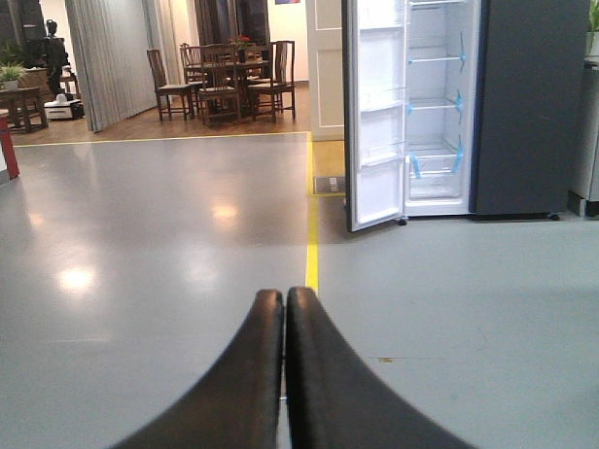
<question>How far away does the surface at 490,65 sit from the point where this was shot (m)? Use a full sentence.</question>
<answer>The camera sees the surface at 490,65 at a depth of 2.39 m.</answer>
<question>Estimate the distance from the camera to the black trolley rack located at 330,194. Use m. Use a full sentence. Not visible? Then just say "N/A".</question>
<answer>N/A</answer>
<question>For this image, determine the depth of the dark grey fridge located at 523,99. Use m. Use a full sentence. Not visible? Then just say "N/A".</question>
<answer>The dark grey fridge located at 523,99 is at a depth of 2.44 m.</answer>
